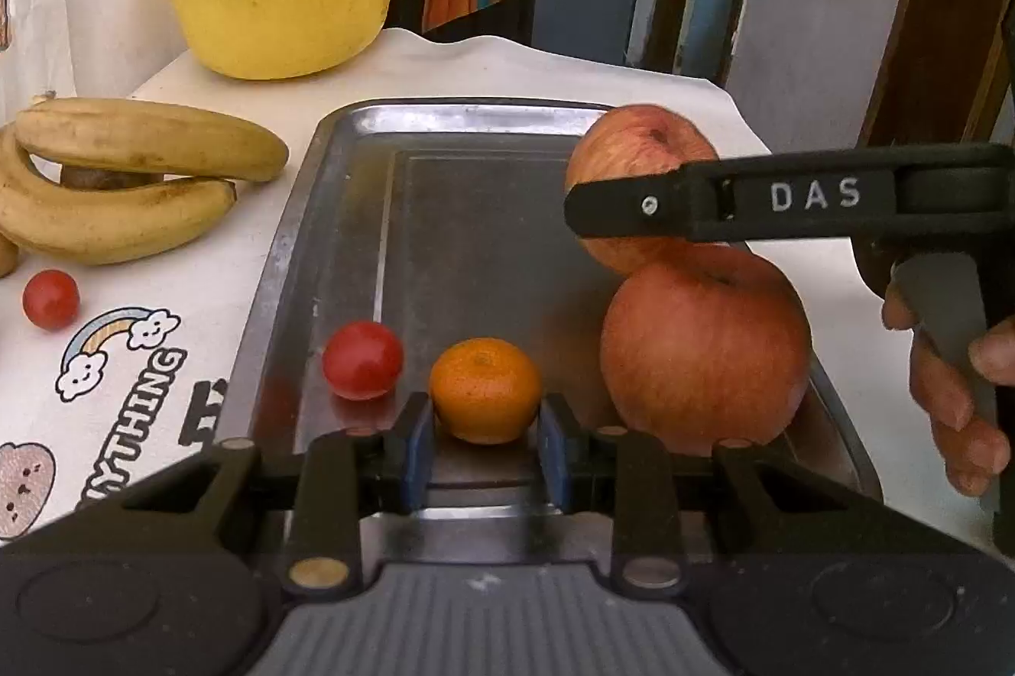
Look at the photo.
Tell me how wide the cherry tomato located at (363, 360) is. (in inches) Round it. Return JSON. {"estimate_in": 1}
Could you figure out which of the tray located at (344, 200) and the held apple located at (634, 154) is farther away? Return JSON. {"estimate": "tray"}
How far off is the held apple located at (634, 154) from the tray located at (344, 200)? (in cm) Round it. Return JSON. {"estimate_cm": 15}
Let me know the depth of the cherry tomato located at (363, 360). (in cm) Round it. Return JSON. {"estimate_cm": 17}
